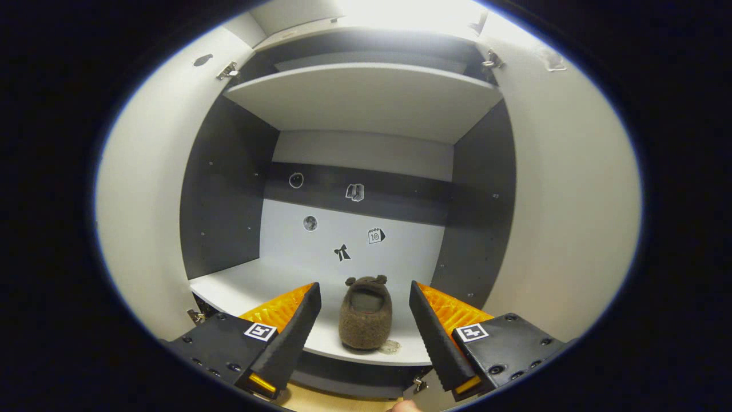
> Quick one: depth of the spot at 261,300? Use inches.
The spot at 261,300 sits about 10.6in away.
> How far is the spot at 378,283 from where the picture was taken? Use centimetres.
30.4cm from the camera.
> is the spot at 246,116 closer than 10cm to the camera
No
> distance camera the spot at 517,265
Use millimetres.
Around 128mm.
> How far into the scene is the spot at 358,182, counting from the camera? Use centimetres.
About 43.6cm.
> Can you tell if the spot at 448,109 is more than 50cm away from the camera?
No
